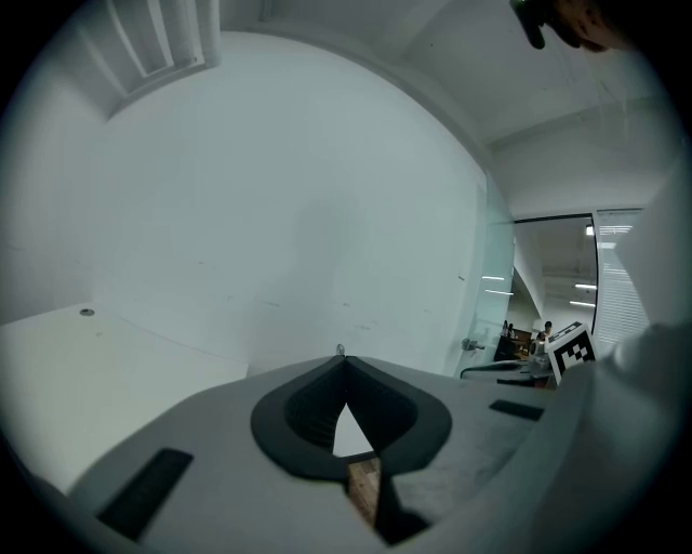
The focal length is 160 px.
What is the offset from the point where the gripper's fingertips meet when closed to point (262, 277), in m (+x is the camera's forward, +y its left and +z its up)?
(0.434, 0.308, 0.052)

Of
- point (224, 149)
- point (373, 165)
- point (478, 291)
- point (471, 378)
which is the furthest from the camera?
point (478, 291)

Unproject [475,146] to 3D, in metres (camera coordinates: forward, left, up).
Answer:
(1.120, -1.294, 1.315)

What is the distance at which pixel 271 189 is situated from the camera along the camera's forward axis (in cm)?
53.2

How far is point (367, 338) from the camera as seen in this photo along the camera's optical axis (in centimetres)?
71.8

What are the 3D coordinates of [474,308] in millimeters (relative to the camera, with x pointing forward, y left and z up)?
(1091, -1010, -253)

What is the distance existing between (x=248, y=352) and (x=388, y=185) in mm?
949

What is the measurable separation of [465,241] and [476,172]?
0.76 metres

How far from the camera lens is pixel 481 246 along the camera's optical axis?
110.3 centimetres

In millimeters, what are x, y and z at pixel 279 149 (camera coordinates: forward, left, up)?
(525, 266, 506)

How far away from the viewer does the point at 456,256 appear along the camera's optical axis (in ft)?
3.13

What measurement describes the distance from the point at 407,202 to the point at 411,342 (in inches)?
29.42

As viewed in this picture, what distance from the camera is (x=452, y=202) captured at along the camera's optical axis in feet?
3.04

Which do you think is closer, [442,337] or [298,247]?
[298,247]

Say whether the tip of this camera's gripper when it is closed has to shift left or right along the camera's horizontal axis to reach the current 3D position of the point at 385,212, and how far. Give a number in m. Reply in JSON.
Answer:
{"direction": "right", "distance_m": 0.173}

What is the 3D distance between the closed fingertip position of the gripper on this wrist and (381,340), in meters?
0.71

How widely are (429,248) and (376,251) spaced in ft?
1.17

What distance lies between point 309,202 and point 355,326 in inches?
21.29

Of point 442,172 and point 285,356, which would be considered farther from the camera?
point 442,172

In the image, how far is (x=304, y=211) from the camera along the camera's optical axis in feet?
1.92

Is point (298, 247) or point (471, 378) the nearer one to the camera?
point (471, 378)

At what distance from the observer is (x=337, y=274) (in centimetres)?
65.0

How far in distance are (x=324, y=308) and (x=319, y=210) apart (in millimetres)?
388

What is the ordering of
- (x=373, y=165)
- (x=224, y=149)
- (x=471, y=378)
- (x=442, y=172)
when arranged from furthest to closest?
1. (x=442, y=172)
2. (x=373, y=165)
3. (x=224, y=149)
4. (x=471, y=378)

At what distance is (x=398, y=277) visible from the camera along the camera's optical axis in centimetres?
76.6

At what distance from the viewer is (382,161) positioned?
2.303 ft

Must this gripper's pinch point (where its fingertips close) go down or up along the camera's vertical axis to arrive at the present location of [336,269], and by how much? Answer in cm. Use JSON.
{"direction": "up", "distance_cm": 8.2}
